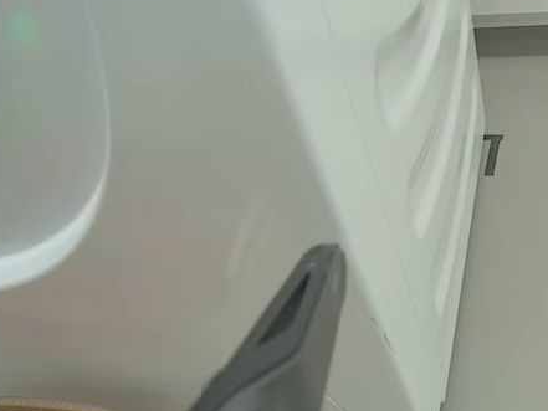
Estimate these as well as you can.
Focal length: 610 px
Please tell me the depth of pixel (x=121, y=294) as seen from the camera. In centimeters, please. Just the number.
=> 39.8
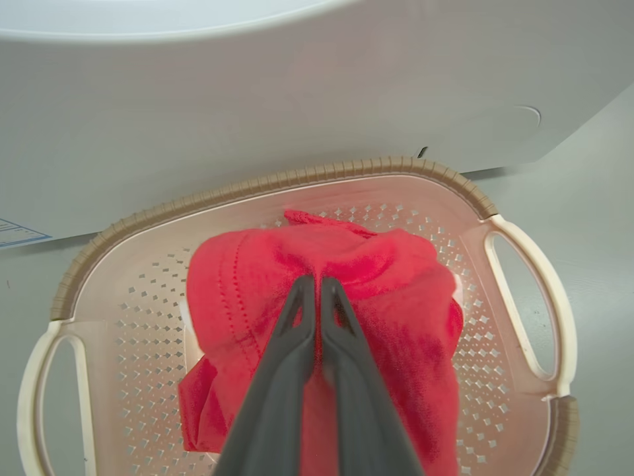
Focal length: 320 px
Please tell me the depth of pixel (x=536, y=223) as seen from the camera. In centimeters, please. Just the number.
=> 39.2
